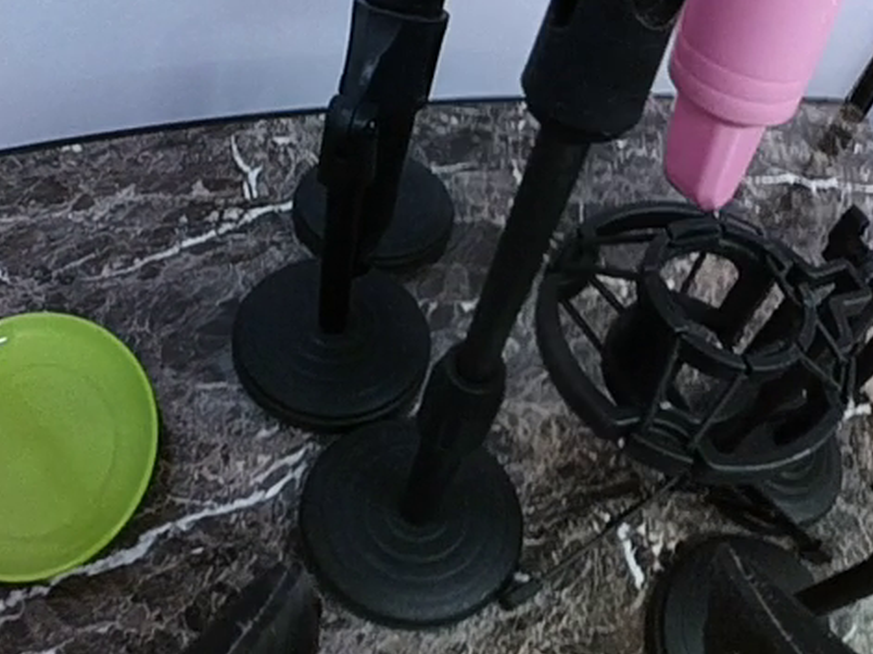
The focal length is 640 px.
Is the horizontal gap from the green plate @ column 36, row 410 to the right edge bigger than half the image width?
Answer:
Yes
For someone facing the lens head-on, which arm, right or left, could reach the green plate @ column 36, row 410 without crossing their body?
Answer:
Right
